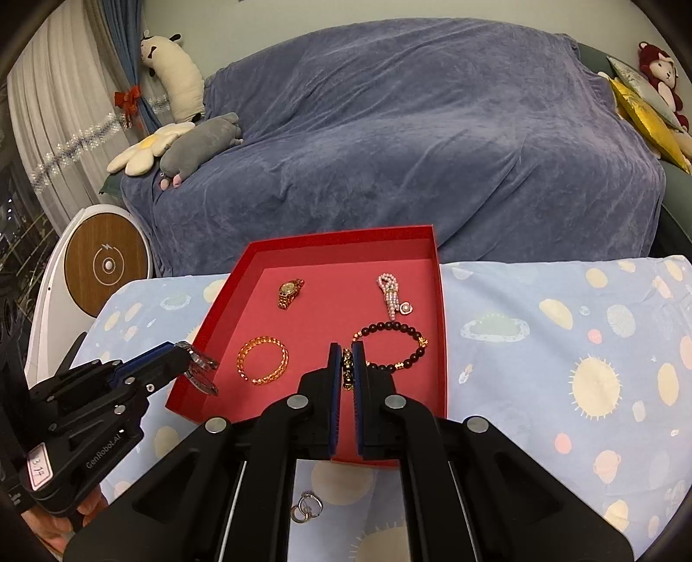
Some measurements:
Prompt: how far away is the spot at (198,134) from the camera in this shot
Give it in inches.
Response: 36 inches.

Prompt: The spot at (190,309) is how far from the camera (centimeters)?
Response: 35 centimeters.

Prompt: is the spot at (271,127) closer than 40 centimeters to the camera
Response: No.

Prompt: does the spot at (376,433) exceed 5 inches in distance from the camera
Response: No.

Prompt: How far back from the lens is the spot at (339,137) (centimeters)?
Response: 76 centimeters.

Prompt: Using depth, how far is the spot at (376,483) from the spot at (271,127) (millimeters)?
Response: 1265 millimeters.

